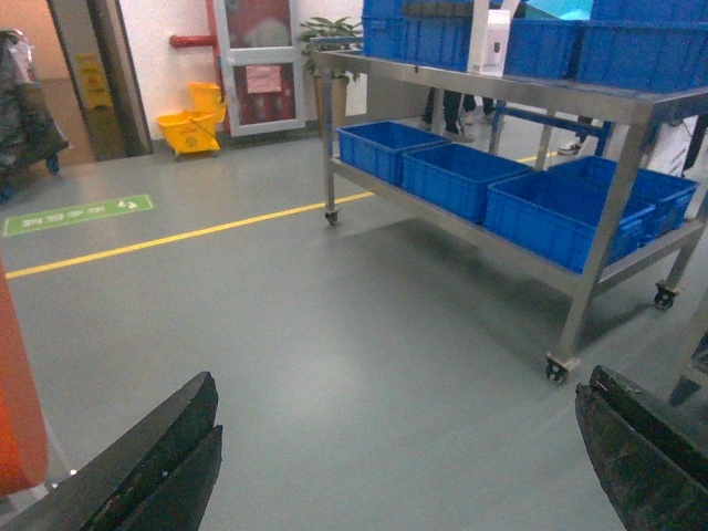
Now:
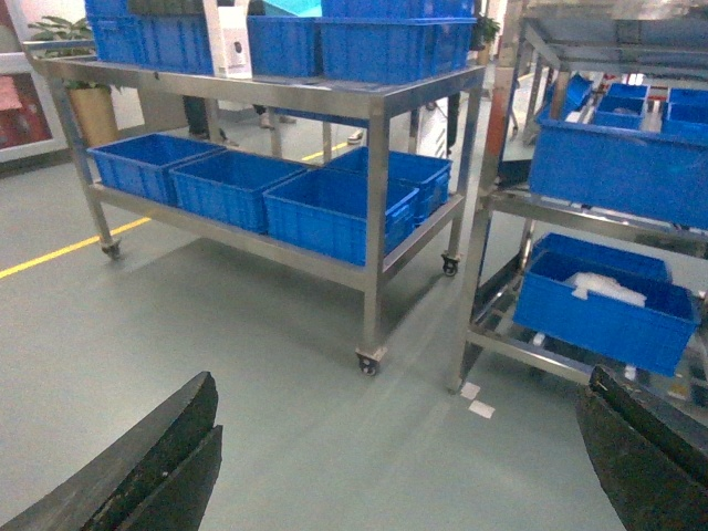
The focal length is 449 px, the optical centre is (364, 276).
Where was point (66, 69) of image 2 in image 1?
[338, 60]
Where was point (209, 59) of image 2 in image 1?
[464, 57]
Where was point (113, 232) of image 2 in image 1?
[336, 201]
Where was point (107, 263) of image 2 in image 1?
[326, 227]
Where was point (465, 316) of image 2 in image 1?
[687, 348]
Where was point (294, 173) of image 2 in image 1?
[519, 171]
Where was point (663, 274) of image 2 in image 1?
out of view
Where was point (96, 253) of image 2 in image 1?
[319, 217]
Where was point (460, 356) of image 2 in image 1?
[669, 392]
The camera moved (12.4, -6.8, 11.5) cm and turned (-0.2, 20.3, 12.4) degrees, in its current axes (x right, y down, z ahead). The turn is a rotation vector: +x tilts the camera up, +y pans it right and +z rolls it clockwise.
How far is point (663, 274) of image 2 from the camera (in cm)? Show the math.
Same point in image 1: out of view, so can't triangulate
Depth ≈ 148.3 cm
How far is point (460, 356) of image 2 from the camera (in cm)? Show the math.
Same point in image 1: (669, 392)
Lens distortion: small
With the camera's turn undone = (669, 392) rotated by (0.2, -20.3, -12.4) degrees = (490, 331)
Disparity in x = 490 - 460 = 30 px
Pixels from centre = 490 - 364 = 126 px
Depth = (focal length · move right - pixels from centre · move ahead) / disparity = (449 · 12.4 - 126 · 11.5) / 30 = (5567.6 - 1449) / 30 = 4118.6 / 30 = 137.3 cm
